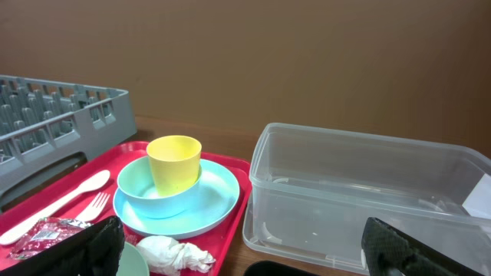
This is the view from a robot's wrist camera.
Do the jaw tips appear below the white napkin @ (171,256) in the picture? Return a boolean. False
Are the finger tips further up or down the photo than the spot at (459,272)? Up
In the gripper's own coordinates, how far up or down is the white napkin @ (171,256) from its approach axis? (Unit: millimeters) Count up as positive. -154
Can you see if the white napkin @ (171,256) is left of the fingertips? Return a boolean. True
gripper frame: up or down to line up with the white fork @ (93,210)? down
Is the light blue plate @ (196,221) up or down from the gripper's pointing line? down
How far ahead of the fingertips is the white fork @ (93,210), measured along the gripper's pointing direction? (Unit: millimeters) 200
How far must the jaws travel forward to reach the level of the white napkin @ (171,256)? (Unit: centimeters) 11.5
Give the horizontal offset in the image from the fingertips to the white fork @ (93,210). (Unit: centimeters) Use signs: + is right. -21.2
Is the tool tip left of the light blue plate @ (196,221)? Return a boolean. False
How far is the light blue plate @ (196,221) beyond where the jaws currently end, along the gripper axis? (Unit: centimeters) 19.2
